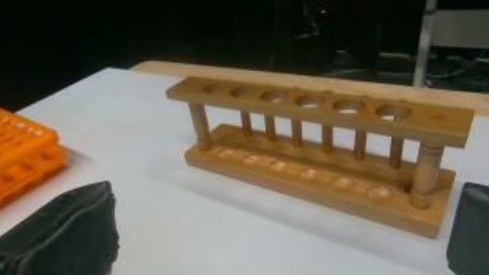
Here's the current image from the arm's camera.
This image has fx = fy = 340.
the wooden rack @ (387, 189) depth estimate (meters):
0.27
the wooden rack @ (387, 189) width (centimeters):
9
